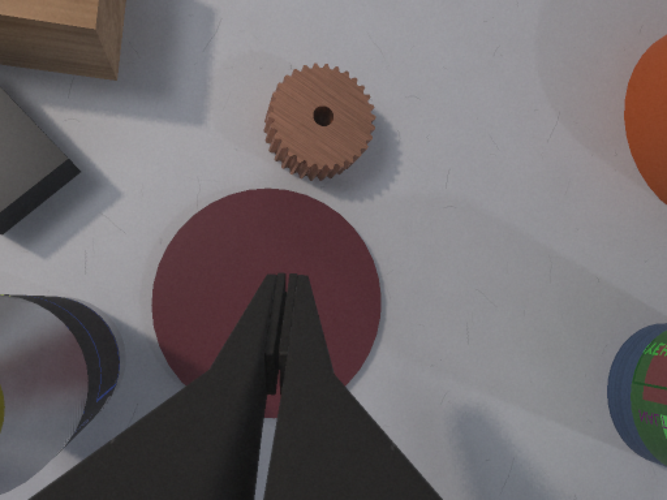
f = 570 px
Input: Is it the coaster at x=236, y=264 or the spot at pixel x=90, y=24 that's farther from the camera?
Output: the coaster at x=236, y=264
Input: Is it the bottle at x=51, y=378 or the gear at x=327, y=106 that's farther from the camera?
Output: the gear
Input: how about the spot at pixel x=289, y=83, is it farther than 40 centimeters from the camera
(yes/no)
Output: no
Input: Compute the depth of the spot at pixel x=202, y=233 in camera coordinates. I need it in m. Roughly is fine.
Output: 0.22 meters
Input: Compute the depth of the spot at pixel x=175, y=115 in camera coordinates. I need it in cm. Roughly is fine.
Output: 23 centimeters
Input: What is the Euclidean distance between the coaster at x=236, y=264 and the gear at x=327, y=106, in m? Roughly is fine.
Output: 0.07 meters
